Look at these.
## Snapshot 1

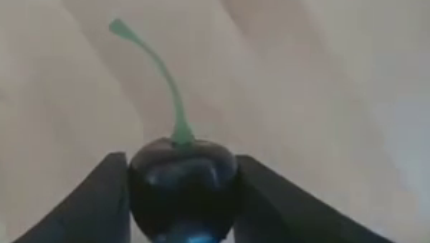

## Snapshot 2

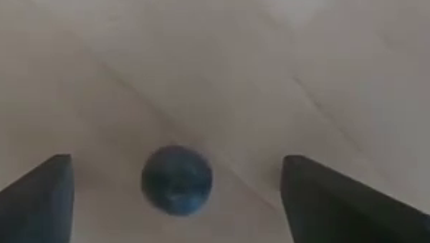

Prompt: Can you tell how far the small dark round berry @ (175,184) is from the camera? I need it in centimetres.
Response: 10.9 cm

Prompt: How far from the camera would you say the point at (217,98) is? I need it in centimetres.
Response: 11.0 cm

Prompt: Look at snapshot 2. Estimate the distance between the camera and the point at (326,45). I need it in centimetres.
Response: 11.2 cm

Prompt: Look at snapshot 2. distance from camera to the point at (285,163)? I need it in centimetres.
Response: 11.0 cm

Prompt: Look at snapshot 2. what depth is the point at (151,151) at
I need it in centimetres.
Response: 11.0 cm

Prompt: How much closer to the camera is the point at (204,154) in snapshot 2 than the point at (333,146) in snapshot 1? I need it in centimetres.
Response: 24.2 cm

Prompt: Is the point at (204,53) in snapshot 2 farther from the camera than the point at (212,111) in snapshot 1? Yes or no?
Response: no

